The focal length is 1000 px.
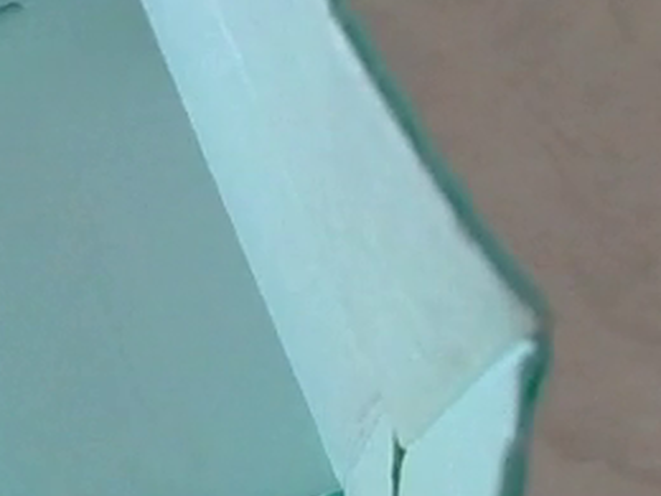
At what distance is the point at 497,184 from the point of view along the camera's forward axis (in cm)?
24.3

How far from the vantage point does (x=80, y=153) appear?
0.24 meters

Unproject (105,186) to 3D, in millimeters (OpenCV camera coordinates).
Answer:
(-53, -14, 243)

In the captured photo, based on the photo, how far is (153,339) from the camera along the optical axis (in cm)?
23.4

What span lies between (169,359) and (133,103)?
63 mm

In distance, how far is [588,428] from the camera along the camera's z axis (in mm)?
228

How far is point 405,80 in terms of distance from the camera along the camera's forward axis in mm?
252

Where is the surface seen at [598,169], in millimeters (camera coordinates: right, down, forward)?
(66, -19, 242)

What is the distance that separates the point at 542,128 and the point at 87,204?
0.11m

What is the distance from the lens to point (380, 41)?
255 mm

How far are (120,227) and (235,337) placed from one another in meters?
0.04

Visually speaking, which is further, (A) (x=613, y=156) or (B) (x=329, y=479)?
(A) (x=613, y=156)

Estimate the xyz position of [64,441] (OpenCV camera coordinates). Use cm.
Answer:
(-6.1, 4.5, 23.3)

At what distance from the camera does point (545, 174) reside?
24.3cm

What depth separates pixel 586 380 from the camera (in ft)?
0.76

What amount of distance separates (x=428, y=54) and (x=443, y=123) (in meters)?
0.02

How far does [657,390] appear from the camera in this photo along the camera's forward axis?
0.23 m

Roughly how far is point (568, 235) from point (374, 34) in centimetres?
7.1

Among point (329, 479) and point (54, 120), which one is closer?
point (329, 479)

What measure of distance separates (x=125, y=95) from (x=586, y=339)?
0.410 ft
